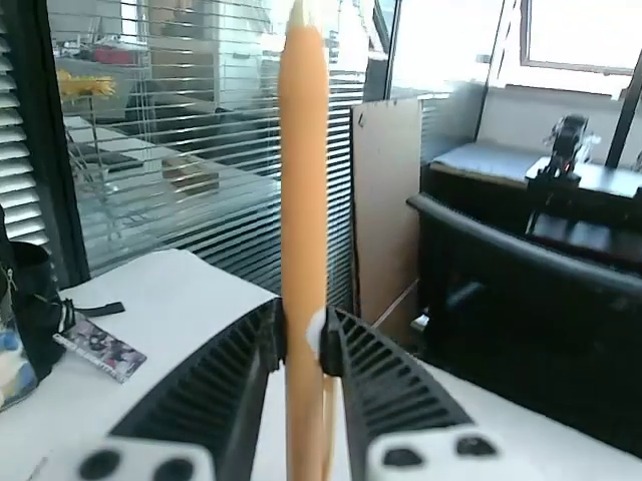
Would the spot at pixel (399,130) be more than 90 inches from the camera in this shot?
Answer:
no
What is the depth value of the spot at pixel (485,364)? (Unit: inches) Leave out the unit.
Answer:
29.3
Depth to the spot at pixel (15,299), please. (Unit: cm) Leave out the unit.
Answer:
50.8
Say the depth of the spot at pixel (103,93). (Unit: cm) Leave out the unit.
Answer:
71.9
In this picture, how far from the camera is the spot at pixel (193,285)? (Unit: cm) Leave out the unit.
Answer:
76.6
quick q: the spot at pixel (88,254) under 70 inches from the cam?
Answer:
yes
